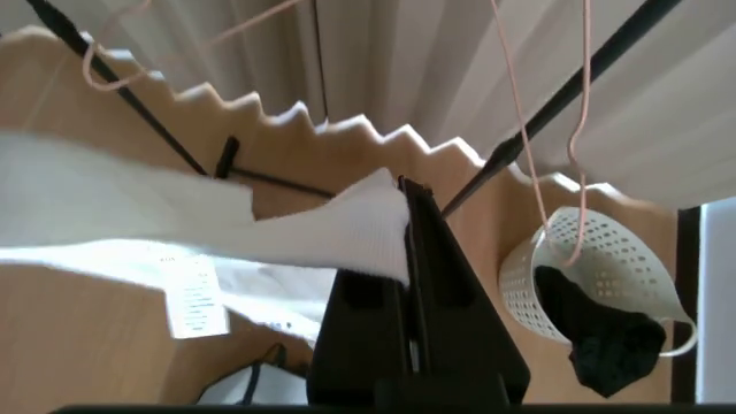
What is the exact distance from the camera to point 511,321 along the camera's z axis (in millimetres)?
1303

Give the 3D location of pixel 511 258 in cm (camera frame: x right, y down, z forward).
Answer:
(48.2, 16.6, 123.8)

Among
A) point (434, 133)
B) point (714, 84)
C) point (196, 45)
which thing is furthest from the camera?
point (434, 133)

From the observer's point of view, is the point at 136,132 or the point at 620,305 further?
the point at 136,132

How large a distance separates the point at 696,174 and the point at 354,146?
1.137 m

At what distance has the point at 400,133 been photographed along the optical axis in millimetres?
1462

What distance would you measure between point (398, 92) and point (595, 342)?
0.882 m

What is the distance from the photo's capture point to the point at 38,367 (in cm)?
119.2

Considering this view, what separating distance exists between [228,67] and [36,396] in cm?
121.7

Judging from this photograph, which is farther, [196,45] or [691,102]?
[196,45]

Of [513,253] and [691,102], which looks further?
[513,253]

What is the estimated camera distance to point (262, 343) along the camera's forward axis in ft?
4.120

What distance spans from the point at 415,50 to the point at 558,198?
85.1 centimetres

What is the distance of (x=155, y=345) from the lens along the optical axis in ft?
4.039

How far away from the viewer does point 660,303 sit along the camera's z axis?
1.048 metres

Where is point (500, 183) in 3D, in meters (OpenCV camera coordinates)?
(0.519, -0.096, 1.436)

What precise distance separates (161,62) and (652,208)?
1912 mm

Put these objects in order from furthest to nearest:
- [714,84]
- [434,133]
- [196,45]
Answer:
[434,133] → [196,45] → [714,84]

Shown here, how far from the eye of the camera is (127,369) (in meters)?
1.206

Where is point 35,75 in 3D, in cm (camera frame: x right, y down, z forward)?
(-130.8, -52.7, 145.8)

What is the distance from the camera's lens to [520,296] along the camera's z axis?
111.7cm

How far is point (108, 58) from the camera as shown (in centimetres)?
149.1

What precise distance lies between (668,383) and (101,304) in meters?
1.970
